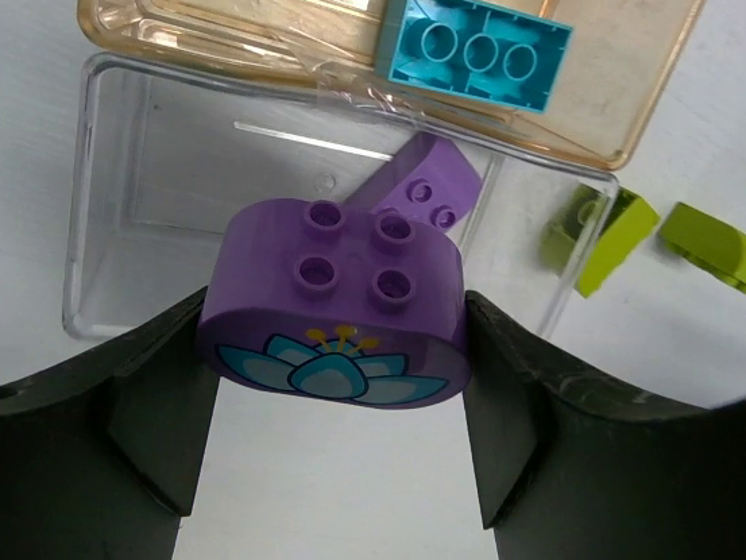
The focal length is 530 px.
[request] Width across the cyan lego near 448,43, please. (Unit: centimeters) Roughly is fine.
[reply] 3 centimeters
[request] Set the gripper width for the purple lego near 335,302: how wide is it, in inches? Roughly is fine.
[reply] 2 inches
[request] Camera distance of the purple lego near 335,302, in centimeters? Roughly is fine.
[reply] 11 centimeters
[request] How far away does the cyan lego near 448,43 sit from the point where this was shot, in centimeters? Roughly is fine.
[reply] 18 centimeters
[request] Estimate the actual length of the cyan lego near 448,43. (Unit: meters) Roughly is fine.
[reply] 0.06 meters
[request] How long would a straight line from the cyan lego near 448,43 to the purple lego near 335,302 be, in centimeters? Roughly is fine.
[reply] 12 centimeters
